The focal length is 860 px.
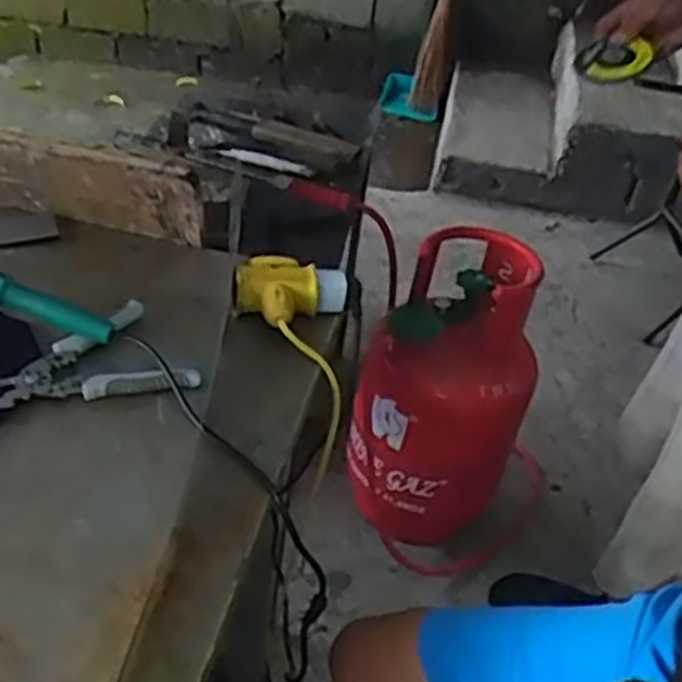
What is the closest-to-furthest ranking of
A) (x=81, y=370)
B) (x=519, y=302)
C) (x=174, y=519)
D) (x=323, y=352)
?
(x=174, y=519), (x=81, y=370), (x=323, y=352), (x=519, y=302)

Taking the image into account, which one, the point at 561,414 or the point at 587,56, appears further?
the point at 561,414

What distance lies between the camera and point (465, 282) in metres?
1.474

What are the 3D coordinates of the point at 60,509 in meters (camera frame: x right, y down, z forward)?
(-0.210, 0.126, 0.629)

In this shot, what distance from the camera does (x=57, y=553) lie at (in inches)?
23.50

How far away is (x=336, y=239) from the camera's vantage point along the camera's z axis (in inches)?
58.68

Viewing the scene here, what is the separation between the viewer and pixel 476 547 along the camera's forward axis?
65.04 inches

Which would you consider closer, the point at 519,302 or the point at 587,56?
the point at 587,56

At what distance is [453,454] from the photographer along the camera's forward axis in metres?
1.503

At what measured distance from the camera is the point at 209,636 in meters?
0.568

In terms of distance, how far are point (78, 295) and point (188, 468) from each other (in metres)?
0.295

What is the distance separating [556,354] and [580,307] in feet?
1.031

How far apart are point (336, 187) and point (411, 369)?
1.120 feet

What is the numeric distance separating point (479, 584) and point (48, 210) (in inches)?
43.05

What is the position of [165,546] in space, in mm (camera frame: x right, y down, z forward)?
(-128, 150, 617)

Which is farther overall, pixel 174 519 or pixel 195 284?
pixel 195 284

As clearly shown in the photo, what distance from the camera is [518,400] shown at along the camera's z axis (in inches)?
58.34

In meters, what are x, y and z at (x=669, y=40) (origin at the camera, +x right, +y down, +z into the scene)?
(0.426, -0.390, 1.164)

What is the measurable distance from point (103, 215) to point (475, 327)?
744mm

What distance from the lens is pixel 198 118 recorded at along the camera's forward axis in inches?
66.32

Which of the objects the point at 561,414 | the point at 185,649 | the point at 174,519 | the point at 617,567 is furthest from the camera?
the point at 561,414

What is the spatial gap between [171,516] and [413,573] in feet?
3.479

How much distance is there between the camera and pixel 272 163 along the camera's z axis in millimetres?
1595
